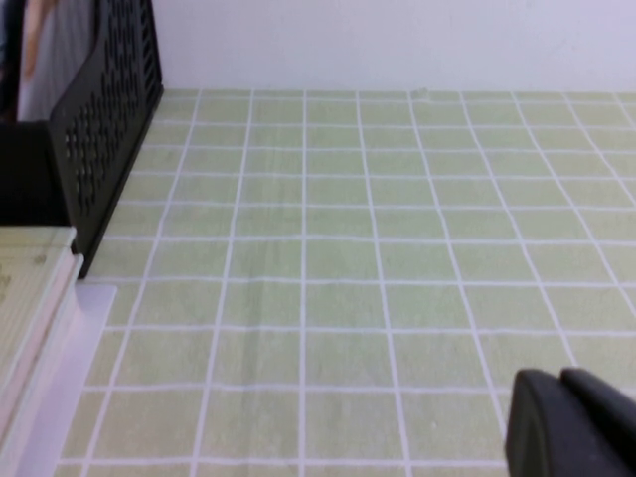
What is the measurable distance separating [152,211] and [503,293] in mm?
241

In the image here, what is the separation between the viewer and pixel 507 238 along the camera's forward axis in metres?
0.414

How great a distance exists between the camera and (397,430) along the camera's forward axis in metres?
0.295

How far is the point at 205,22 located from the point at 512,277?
34.4 centimetres

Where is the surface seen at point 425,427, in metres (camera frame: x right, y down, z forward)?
(0.057, 0.090, 0.298)

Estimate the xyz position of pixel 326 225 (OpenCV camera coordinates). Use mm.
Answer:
(11, -14, 416)

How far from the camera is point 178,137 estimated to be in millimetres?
502

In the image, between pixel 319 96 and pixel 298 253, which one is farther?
pixel 319 96

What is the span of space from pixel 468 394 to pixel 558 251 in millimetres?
144

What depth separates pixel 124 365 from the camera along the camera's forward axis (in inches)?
12.46

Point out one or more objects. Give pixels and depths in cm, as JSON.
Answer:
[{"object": "pale flat sheet", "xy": [60, 398], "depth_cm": 29.7}]

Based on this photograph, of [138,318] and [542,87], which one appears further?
[542,87]

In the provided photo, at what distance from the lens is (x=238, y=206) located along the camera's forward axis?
1.413 ft

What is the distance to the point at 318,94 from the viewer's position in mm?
566

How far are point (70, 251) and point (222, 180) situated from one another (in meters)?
0.167

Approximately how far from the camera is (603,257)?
403 millimetres

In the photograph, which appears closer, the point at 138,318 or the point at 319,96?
the point at 138,318

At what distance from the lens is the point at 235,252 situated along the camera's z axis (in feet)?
1.281
